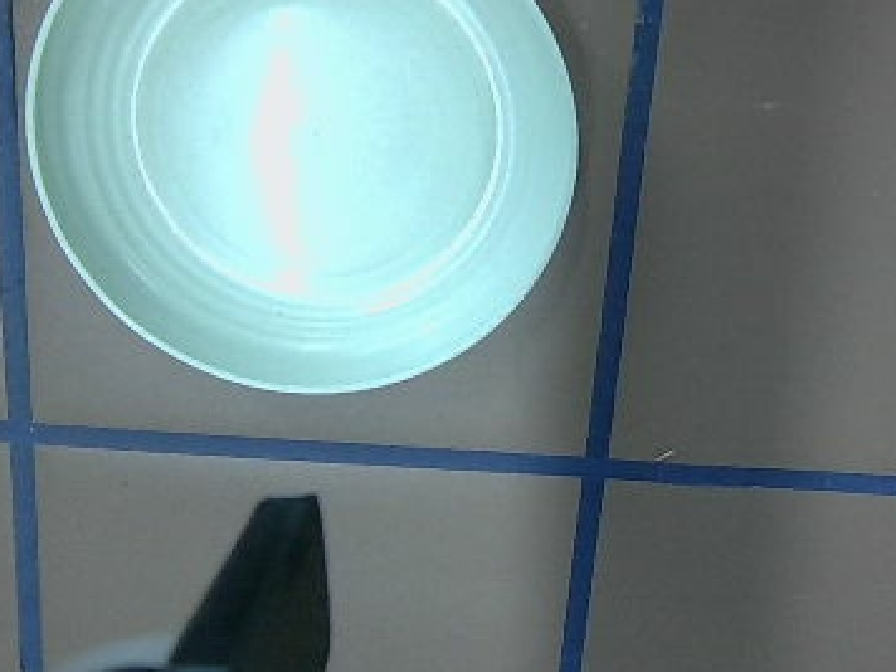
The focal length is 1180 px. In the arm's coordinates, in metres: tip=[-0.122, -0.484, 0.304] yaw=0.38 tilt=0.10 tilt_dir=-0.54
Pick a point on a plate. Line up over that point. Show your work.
Plate: at (305, 124)
Spot straight below the gripper: (588, 106)
Error right in the image ≈ -0.107 m
Error up in the image ≈ -0.004 m
Image right, in the arm's axes = (cos(yaw), sin(yaw)) = (cos(0.38), sin(0.38)) = (0.929, 0.371)
Image up, in the arm's axes = (-sin(yaw), cos(yaw)) = (-0.371, 0.929)
Move = error right × image right + error up × image up = -0.107 × (0.929, 0.371) + (-0.004) × (-0.371, 0.929) = (-0.098, -0.043) m
Target = tip + move = (-0.122, -0.484) + (-0.098, -0.043) = (-0.220, -0.527) m
Length of the move = √((-0.098)² + (-0.043)²) = 0.107 m
Lined up already (within 0.02 m)? 0.107 ≥ 0.02, so no
